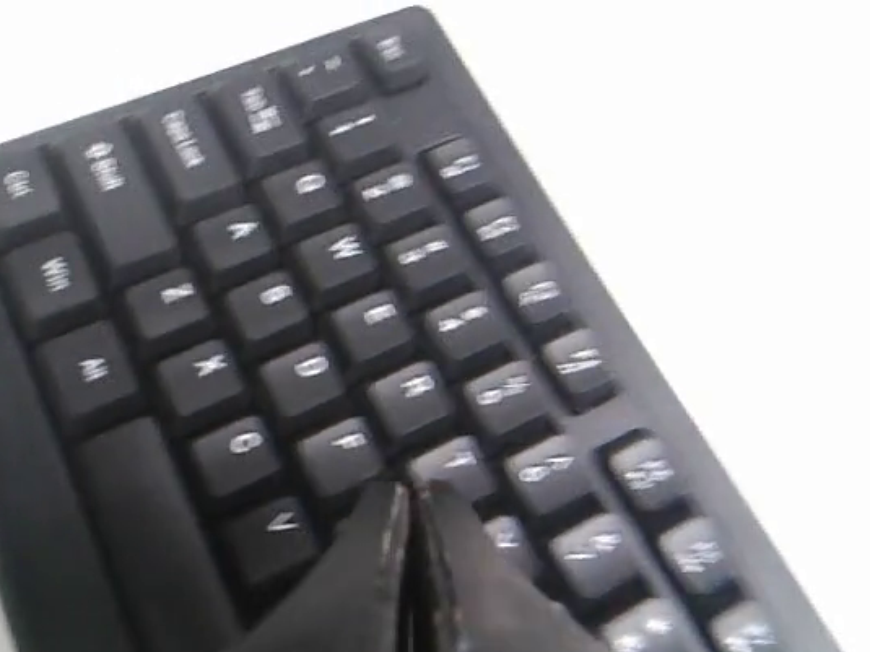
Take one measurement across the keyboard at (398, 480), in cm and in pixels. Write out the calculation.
True size ≈ 14.6 cm
Opposite edges: (6, 612), (669, 390)
Apparent size = √((669 - 6)² + (612 - 390)²) = 699 px
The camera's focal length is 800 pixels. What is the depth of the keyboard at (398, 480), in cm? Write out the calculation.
Depth = focal length · true size / apparent size = 800 · 14.6 / 699 = 16.7 cm
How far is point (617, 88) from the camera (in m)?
0.242
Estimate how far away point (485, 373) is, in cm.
17.8
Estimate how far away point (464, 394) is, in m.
0.174
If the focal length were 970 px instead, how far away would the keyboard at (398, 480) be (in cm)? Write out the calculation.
Depth = focal length · true size / apparent size = 970 · 14.6 / 699 = 20.3 cm
